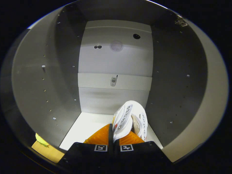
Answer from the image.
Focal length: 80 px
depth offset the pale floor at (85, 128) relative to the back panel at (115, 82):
-8.6 centimetres
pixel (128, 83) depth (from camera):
34.7 centimetres
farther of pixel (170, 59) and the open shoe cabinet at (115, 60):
The open shoe cabinet at (115, 60)
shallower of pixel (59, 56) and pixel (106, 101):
Pixel (59, 56)
